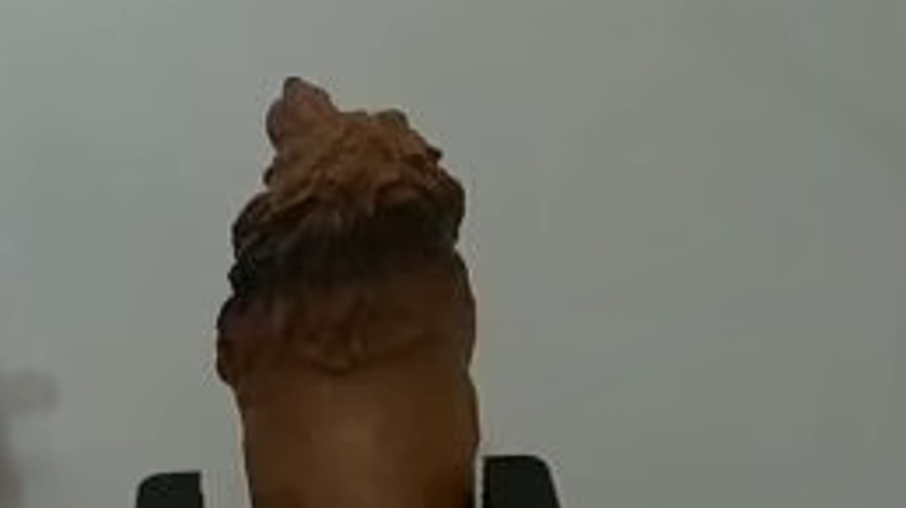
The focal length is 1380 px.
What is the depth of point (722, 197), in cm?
27.1
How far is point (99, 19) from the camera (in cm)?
31.3
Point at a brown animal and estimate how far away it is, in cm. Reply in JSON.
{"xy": [348, 327], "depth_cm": 16.4}
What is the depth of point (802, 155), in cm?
28.0
